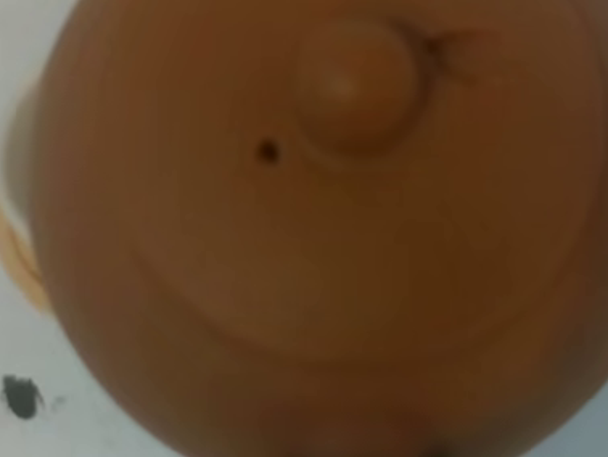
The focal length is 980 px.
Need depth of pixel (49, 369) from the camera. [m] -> I'd estimate 0.262 meters.
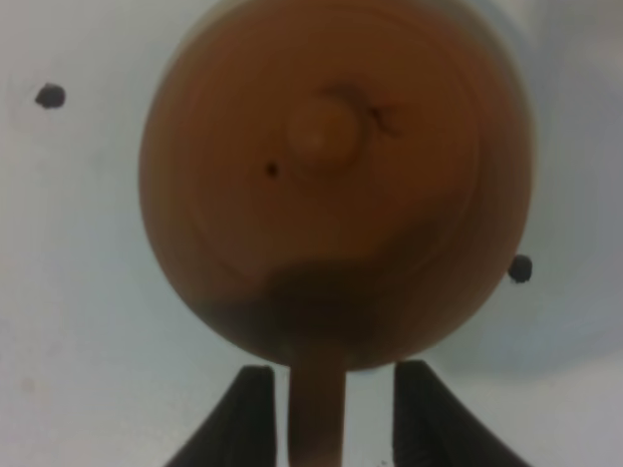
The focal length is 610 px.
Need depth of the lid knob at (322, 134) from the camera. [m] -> I'd estimate 0.111 meters.
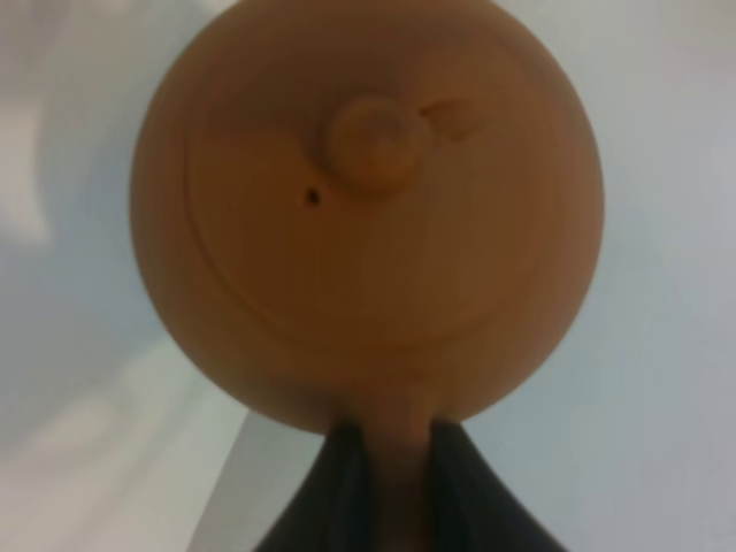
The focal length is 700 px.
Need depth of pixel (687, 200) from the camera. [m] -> I'd estimate 0.344 meters.
